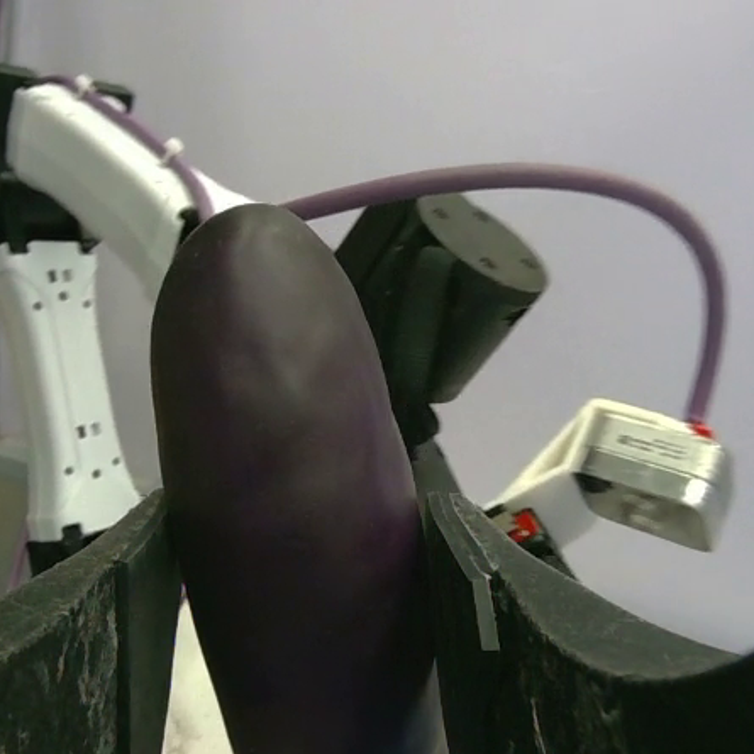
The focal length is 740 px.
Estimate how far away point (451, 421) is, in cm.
74.4
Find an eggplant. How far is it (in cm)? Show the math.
Pixel: (292, 504)
Opposite edges: (166, 530), (415, 500)
Size in pixels = sqrt((415 - 166)**2 + (530 - 500)**2) = 251 px
Real size ~ 4.2 cm
Depth = focal length * real size / size in pixels = 740 * 4.2 / 251 = 12.4 cm
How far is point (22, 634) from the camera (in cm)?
7.6
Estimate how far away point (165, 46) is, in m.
0.65
